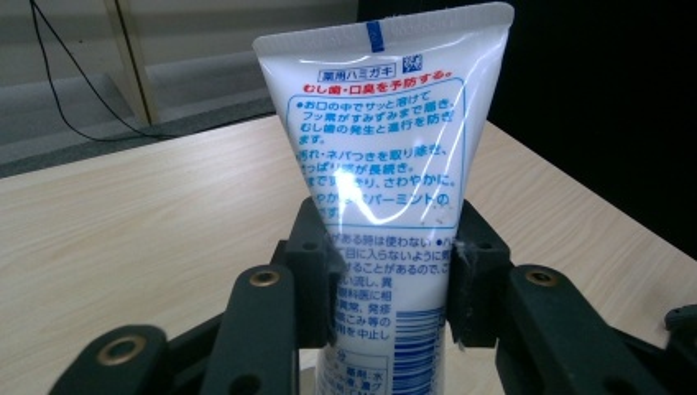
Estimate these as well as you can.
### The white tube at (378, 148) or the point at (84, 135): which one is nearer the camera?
The white tube at (378, 148).

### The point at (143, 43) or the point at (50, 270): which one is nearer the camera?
The point at (50, 270).

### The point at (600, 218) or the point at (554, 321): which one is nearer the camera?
The point at (554, 321).

